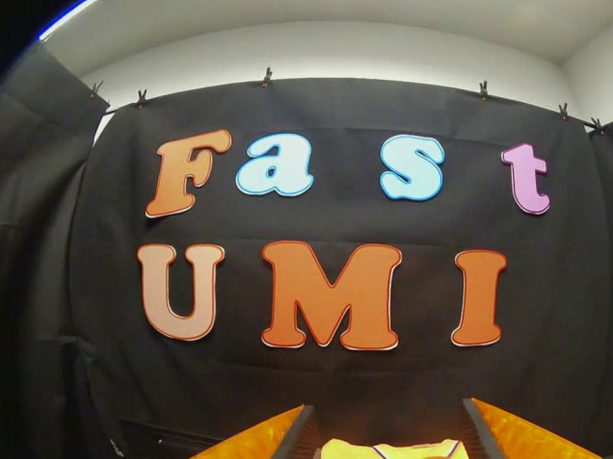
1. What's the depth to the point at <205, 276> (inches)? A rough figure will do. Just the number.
36
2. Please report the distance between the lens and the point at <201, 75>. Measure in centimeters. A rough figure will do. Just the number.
132
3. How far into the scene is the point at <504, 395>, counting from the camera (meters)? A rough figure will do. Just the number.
0.70
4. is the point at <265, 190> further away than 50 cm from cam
yes
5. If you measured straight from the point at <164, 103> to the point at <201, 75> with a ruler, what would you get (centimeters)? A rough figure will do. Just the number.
25
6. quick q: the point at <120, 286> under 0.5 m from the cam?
no
